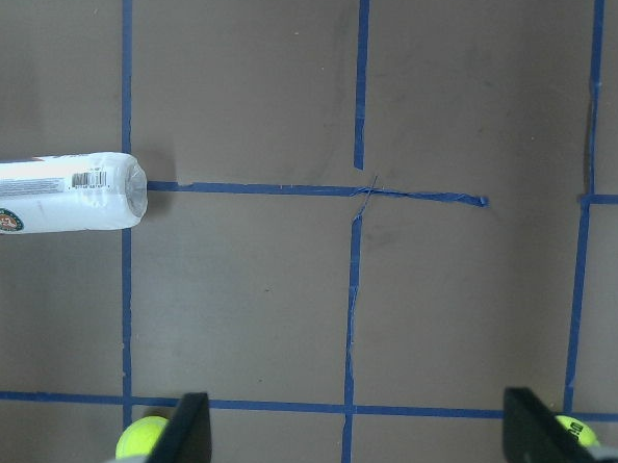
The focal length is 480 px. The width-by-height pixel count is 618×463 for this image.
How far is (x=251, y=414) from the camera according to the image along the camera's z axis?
53.1 centimetres

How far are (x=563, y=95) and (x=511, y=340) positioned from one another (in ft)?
0.857

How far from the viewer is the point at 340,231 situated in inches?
20.02

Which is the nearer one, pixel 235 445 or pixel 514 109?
pixel 514 109

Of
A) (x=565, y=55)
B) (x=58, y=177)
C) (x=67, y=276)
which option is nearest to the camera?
(x=58, y=177)

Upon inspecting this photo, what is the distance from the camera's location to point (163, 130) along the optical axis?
0.504 meters

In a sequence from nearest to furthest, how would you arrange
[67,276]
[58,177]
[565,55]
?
[58,177] → [565,55] → [67,276]

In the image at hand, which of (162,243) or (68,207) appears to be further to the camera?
(162,243)

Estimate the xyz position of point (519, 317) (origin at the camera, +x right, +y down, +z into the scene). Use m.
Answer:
(0.224, 0.092, 0.511)

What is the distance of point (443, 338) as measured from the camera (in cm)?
51.6

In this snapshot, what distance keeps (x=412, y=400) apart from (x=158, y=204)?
0.344 meters

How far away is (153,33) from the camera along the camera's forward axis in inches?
19.48

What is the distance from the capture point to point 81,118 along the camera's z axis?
1.661ft

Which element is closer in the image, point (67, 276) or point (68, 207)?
point (68, 207)

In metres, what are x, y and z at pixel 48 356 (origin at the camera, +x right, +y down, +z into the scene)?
(-0.285, 0.137, 0.533)

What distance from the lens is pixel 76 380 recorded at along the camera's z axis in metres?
0.534

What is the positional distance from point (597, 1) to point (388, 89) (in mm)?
227

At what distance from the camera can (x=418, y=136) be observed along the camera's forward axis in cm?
49.6

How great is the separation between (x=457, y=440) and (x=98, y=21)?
584 millimetres

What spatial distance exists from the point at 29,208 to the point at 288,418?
13.21 inches

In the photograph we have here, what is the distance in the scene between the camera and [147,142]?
19.93 inches

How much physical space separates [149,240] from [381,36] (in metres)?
0.321

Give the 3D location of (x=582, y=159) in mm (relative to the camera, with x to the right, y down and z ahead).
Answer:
(282, -74, 493)
